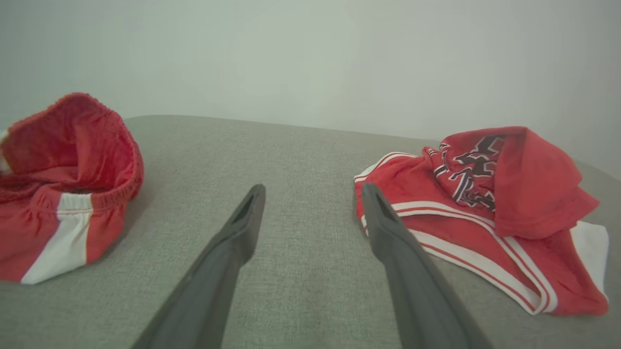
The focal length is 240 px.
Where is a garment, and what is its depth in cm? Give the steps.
Position in the image: (490, 202)
Edges: (467, 268), (537, 135)
Apparent size = sqrt((537 - 467)^2 + (268 - 135)^2) = 150 px
Real size ≈ 14.6 cm
Distance from the camera = focal length * real size / apparent size = 240 * 14.6 / 150 = 23.4 cm
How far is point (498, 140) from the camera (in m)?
0.242
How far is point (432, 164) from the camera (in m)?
0.276
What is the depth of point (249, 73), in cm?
59.6
